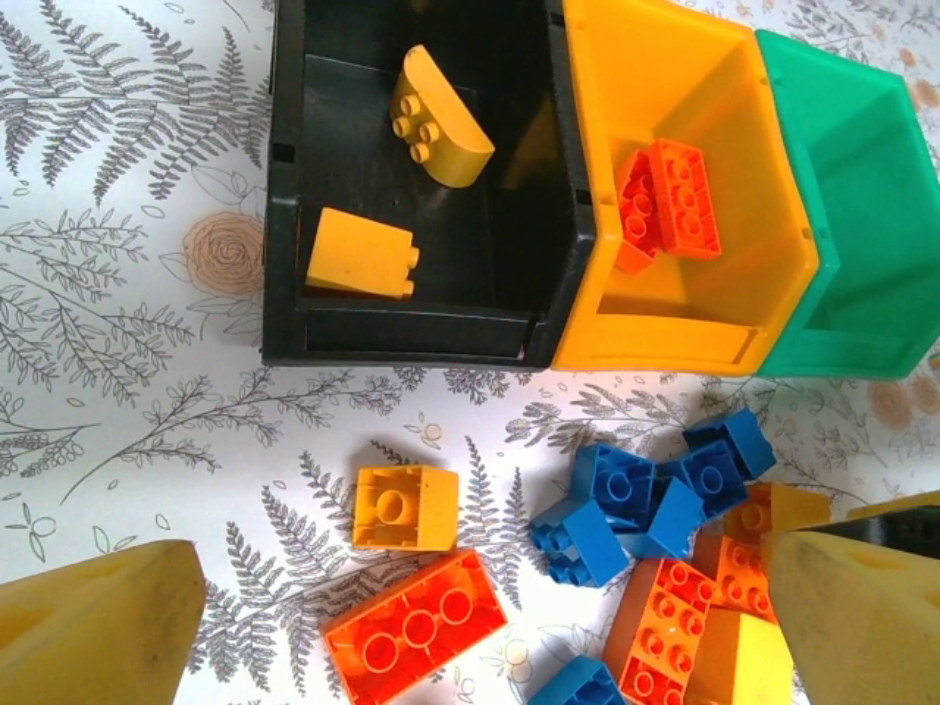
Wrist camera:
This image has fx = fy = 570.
Q1. Pushing the green bin at x=867, y=221 from its right side in the image, would it travel toward the edge or the middle of the photo?
A1. the middle

Q2. With y measured downward from the top of the image, whose center has the lower y number, the yellow block at x=359, y=253 or the curved yellow brick at x=436, y=118?
A2. the curved yellow brick

Q3. If a level laser beam moves upward across the image from its bottom, which of the curved yellow brick at x=436, y=118 or the yellow block at x=359, y=253 does it cross first?
A3. the yellow block

Q4. If a hook dragged the black bin at x=294, y=176 horizontally until it reached the nearer side edge of the picture, would it move right or left?
A4. left

